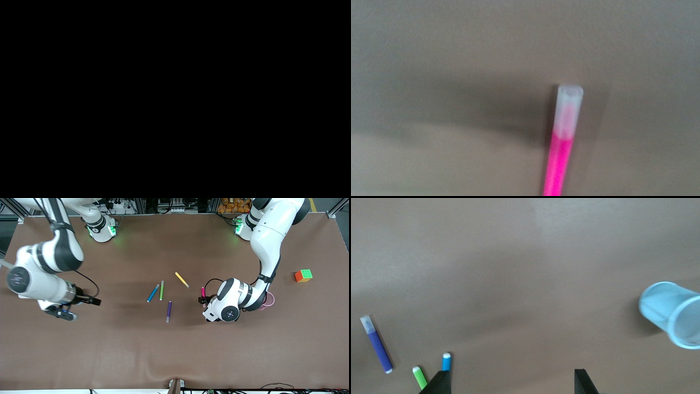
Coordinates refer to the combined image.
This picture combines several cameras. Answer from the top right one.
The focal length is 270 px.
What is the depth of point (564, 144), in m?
0.193
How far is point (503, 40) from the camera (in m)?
0.150
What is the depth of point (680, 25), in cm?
14.5
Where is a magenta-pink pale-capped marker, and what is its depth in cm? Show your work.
Pixel: (559, 158)
Edge pixels: (549, 148), (571, 151)
Apparent size = √((571 - 549)² + (151 - 148)²) = 22 px
Actual size ≈ 1.7 cm
Depth = focal length × actual size / apparent size = 270 × 1.7 / 22 = 20.9 cm
